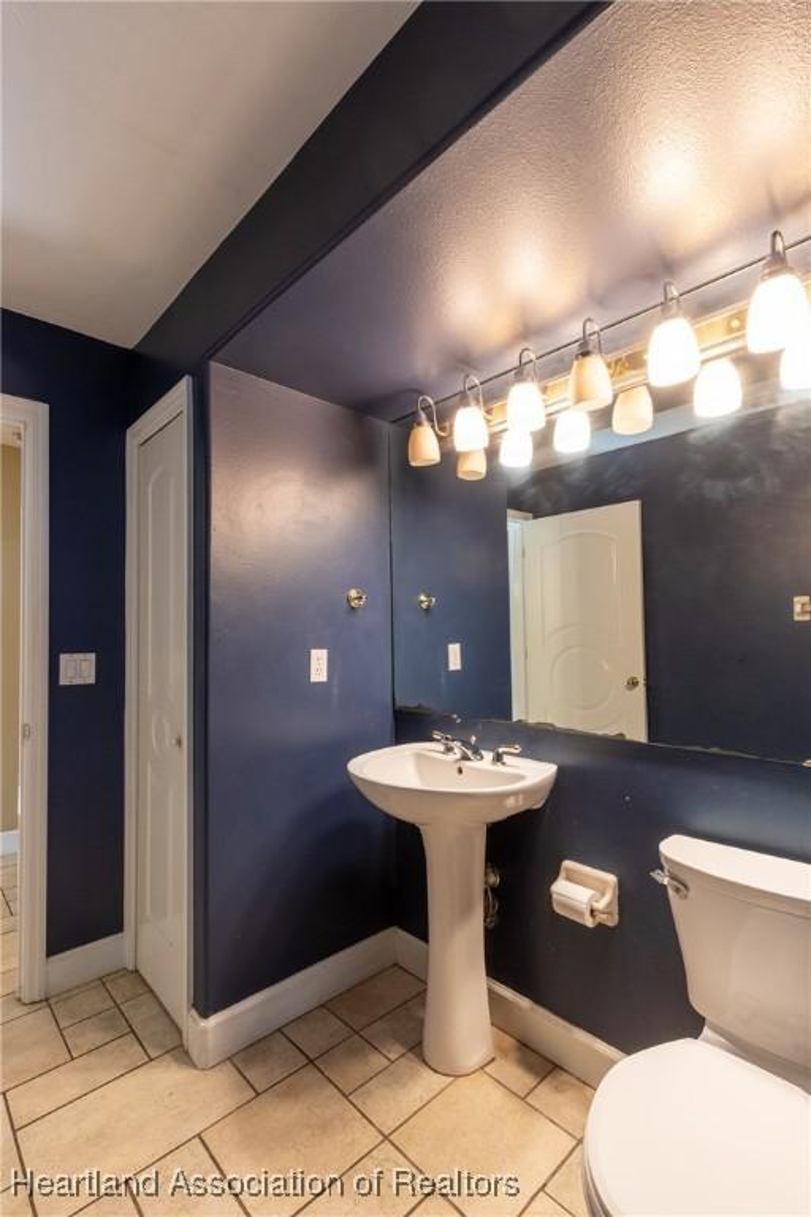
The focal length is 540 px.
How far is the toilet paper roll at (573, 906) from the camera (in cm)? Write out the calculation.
Edge pixels: (559, 877), (594, 927)
Physical span: about 16.3 cm
Apparent span = sqrt((594 - 559)^2 + (927 - 877)^2) = 61 px
Depth = focal length * physical span / apparent span = 540 * 16.3 / 61 = 144.3 cm
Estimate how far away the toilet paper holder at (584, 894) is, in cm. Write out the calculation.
Edge pixels: (549, 894), (618, 894)
Physical span: about 18.5 cm
Apparent span = 618 - 549 = 69 px
Depth = focal length * physical span / apparent span = 540 * 18.5 / 69 = 144.8 cm
